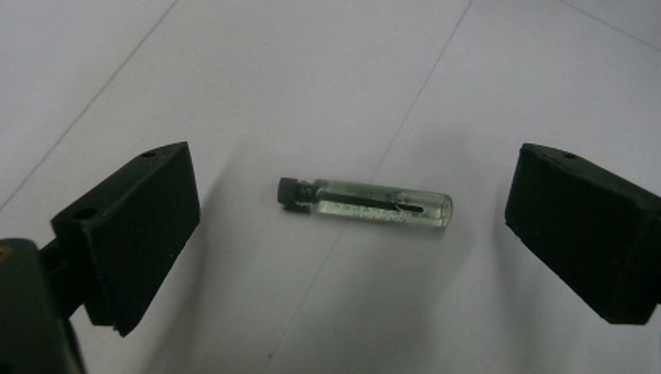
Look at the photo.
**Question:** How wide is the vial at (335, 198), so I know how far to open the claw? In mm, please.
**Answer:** 10 millimeters

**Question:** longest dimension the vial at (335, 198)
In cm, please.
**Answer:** 5.5 centimeters

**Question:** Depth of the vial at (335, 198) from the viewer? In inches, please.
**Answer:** 4.1 inches

